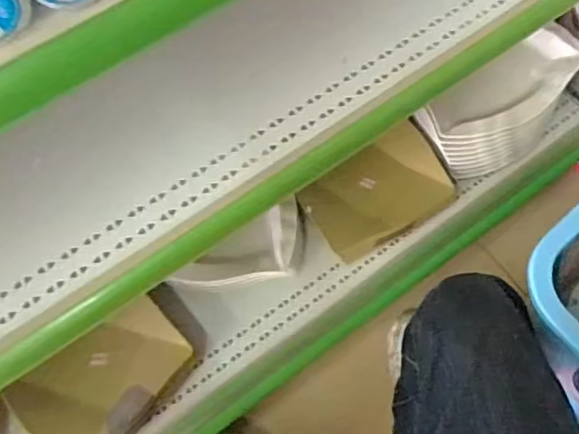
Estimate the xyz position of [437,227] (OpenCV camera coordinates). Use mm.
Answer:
(248, 15, 966)

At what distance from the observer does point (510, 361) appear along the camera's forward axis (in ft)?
1.73

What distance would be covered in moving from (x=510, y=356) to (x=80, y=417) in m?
0.65

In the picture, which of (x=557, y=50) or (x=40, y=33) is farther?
(x=557, y=50)

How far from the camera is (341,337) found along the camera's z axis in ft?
3.17

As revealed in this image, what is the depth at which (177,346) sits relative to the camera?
3.119ft

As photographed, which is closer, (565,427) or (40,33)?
(40,33)

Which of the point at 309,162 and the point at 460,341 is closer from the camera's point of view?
the point at 460,341

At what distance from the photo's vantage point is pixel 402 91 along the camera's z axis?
653 millimetres

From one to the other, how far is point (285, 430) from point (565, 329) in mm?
563

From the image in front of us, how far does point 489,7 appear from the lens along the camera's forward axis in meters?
0.68

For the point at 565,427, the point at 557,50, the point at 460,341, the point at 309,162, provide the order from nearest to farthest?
1. the point at 565,427
2. the point at 460,341
3. the point at 309,162
4. the point at 557,50

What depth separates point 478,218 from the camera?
39.16 inches

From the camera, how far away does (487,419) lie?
49.7cm

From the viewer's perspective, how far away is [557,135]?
38.87 inches

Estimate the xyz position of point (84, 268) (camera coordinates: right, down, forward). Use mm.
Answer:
(-200, 48, 632)

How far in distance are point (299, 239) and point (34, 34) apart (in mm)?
609

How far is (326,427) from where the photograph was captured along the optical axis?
97.3 centimetres

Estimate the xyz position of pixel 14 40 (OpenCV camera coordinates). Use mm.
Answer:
(-162, -107, 373)

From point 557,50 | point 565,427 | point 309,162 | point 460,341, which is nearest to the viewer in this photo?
point 565,427

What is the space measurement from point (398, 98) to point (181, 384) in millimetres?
540

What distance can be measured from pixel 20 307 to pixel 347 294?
1.567 feet

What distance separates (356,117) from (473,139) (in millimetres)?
298
